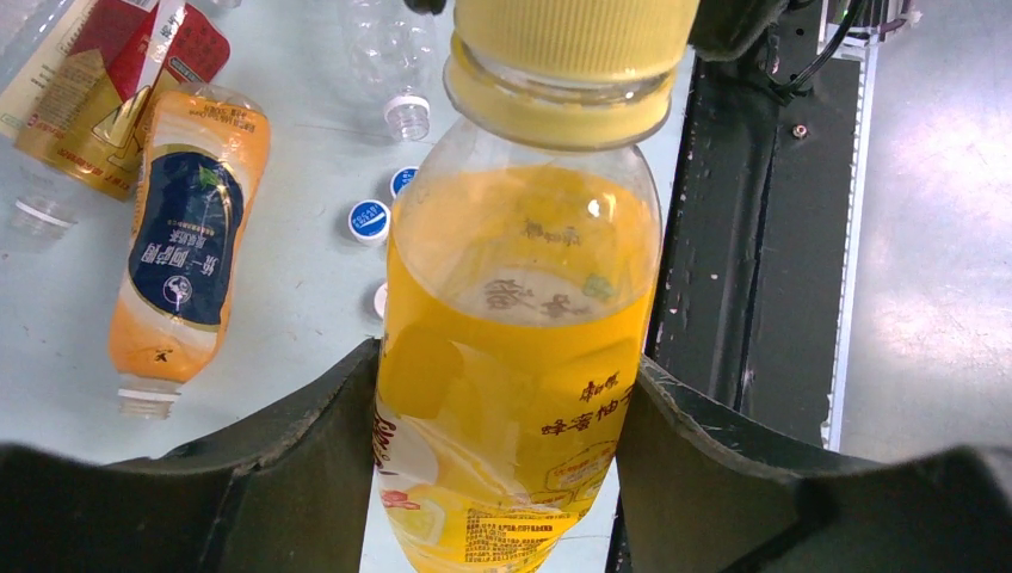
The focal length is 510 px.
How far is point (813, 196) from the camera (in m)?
0.366
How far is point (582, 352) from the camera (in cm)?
10.0
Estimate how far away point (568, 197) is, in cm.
8.8
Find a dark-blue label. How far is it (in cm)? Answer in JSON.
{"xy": [180, 256], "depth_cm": 30.4}
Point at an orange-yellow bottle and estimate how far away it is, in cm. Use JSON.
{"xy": [525, 251], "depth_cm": 9.0}
